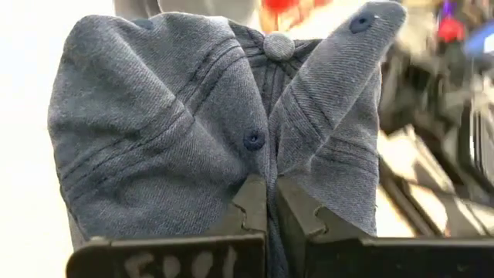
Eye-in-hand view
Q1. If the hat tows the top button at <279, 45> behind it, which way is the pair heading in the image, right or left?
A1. Left.

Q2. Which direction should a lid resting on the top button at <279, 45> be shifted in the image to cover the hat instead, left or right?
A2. Left.

